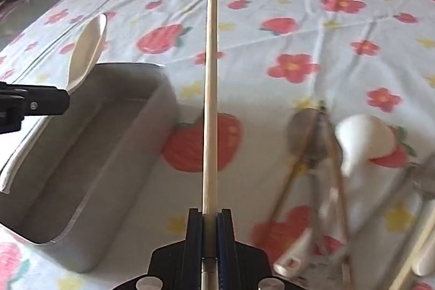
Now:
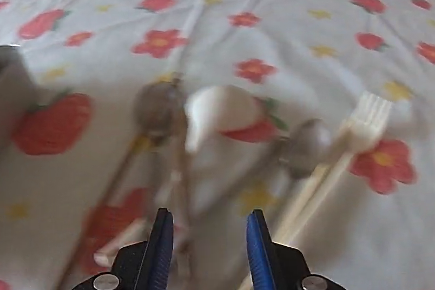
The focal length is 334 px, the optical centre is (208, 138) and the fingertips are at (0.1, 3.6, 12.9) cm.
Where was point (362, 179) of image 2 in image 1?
out of view
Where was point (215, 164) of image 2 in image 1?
[364, 186]
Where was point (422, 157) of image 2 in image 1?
out of view
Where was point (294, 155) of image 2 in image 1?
[424, 180]
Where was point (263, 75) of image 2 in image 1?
[391, 104]
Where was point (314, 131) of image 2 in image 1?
out of view
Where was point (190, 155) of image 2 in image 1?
[345, 178]
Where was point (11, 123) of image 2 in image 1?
[160, 139]
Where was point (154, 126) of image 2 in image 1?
[310, 151]
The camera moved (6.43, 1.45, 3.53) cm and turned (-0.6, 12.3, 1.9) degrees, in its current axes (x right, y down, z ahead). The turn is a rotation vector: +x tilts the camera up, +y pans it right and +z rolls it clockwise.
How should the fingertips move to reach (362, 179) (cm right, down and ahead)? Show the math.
In image 1: out of view, so can't triangulate
Depth ≈ 21.1 cm
Right of the camera ≈ 10.5 cm
Down from the camera ≈ 2.8 cm
From the fingertips = (right, down, depth) - fingertips = (10.5, 2.8, 21.1) - (0.1, 3.6, 12.9) = (10.4, -0.8, 8.2) cm
Between the fingers? no
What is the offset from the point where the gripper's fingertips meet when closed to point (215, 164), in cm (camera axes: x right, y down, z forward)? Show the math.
In image 1: (364, 186)
Lens distortion: too large to triangulate
Depth ≈ 23.0 cm
Right of the camera = (x - centre x) · depth / focal length = (215 - 208) · 23.0 / 334 = 0.5 cm
Down from the camera = (y - centre y) · depth / focal length = (164 - 138) · 23.0 / 334 = 1.8 cm
From the fingertips = (right, down, depth) - fingertips = (0.5, 1.8, 23.0) - (0.1, 3.6, 12.9) = (0.4, -1.8, 10.1) cm
Between the fingers? no
